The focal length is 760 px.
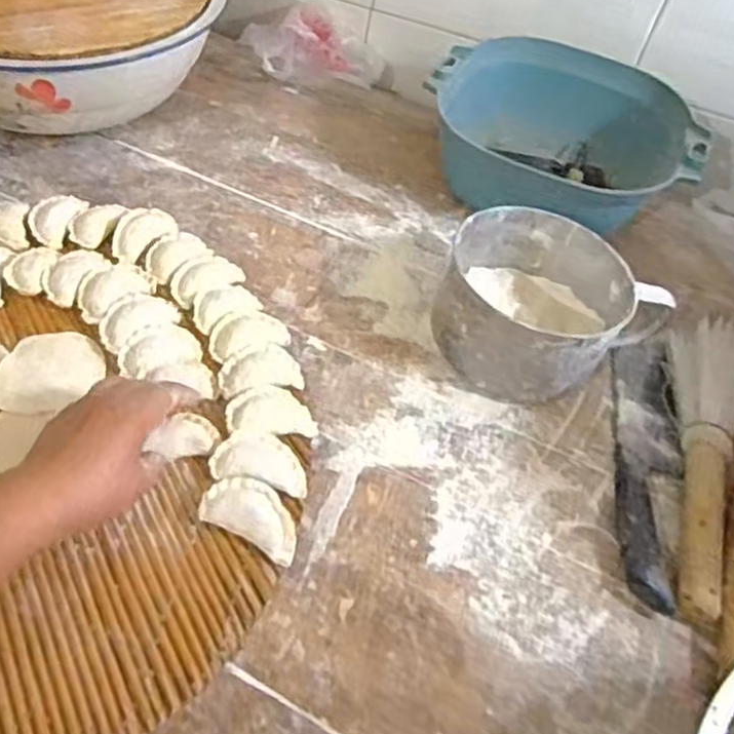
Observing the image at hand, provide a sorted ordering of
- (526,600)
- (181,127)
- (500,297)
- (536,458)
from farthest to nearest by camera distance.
(181,127) > (500,297) > (536,458) > (526,600)

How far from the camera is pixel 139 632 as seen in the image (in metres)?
0.49

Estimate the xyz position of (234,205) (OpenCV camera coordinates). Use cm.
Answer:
(-13.5, -16.3, 73.8)

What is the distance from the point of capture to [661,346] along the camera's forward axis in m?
0.74

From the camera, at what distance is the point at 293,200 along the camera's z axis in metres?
0.76

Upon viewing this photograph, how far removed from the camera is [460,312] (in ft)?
2.09

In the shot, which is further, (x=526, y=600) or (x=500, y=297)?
(x=500, y=297)

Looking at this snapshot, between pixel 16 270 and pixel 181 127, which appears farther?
pixel 181 127

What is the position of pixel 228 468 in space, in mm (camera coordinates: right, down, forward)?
(-100, 65, 547)

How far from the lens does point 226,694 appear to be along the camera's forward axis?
496 millimetres

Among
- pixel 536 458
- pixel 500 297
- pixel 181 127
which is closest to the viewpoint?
pixel 536 458

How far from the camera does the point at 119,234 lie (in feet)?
2.13

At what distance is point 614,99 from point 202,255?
48.8 centimetres

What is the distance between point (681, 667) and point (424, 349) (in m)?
0.27

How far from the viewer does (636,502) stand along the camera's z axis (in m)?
0.63

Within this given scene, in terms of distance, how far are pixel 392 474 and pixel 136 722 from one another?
9.30 inches

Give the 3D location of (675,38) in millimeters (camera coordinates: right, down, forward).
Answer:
(338, -370, 855)

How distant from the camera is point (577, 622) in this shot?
0.57 meters

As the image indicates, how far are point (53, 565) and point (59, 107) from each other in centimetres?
42.0

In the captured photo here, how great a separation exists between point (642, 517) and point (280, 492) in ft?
0.84

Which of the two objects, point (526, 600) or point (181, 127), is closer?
point (526, 600)

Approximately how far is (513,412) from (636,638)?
0.17 m

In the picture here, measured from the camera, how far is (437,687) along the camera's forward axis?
1.749 feet
